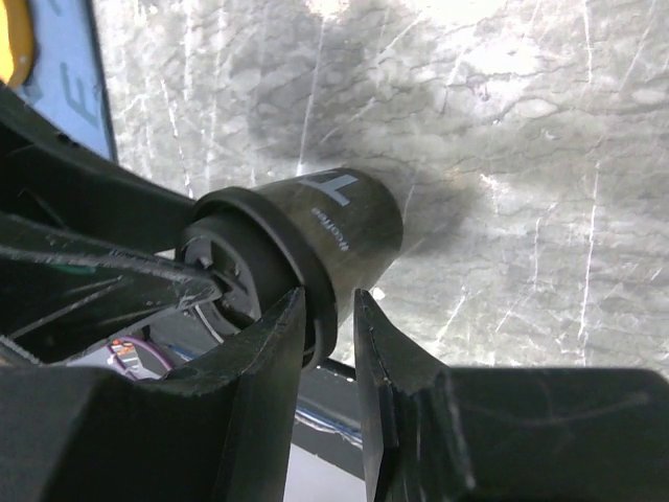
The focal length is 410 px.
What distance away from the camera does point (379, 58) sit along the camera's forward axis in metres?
0.20

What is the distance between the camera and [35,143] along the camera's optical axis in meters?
0.17

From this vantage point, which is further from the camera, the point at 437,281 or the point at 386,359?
the point at 437,281

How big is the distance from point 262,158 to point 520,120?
16.4 cm

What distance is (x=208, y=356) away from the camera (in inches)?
3.41

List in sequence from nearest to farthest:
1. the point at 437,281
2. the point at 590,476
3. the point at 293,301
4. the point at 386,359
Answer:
the point at 590,476 < the point at 386,359 < the point at 293,301 < the point at 437,281

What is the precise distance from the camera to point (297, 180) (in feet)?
0.64

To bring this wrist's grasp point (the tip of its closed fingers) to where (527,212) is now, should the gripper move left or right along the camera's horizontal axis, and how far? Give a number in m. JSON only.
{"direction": "right", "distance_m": 0.094}

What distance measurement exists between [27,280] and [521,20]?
220mm

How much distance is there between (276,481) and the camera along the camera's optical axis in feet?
0.33

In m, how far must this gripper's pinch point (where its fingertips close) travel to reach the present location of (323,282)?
0.008

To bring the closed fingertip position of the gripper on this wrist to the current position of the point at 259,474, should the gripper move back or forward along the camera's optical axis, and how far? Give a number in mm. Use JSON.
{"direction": "back", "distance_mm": 68}

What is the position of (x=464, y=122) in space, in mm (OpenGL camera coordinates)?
(58, 59, -194)

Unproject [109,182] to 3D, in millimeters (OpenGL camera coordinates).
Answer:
(-105, 30, -183)

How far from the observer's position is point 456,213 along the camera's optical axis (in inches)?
8.51

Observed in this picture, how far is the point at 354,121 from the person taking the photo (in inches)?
8.93

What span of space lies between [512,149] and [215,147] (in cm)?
20.5

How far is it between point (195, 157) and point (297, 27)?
13.8 centimetres

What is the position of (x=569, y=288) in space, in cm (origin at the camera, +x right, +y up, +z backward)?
(11.1, -2.0, -19.9)

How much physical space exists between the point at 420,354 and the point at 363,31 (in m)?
0.17

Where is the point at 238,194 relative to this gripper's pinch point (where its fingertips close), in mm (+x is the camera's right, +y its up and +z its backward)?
(-36, 40, -13)

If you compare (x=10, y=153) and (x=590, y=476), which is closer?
(x=590, y=476)

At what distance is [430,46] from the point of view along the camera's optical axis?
18.9 centimetres

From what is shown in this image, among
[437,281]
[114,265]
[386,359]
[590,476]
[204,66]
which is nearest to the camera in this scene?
[590,476]

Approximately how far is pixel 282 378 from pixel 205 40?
0.24 meters

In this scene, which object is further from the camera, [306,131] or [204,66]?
[204,66]

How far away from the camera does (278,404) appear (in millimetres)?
102
